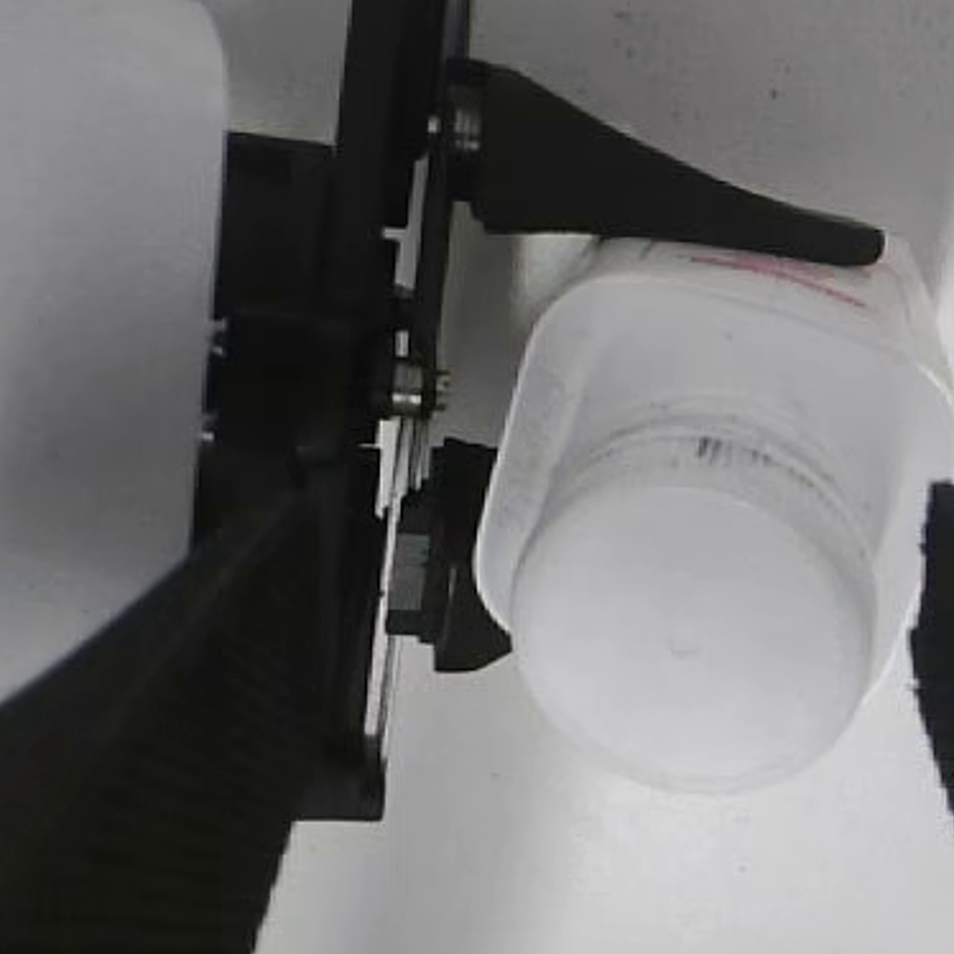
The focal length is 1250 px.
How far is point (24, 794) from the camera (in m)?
0.072
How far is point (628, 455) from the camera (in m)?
0.135
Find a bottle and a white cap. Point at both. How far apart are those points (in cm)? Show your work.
Bottle: pixel (735, 422), depth: about 14.0 cm
White cap: pixel (689, 613), depth: about 13.1 cm
Gap across the image: about 2.0 cm
Depth gap = 14.0 - 13.1 = 0.9 cm
Distance = sqrt(gap across the image^2 + depth gap^2) = sqrt(2.0^2 + 0.9^2) = 2.2 cm
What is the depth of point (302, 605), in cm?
11.2
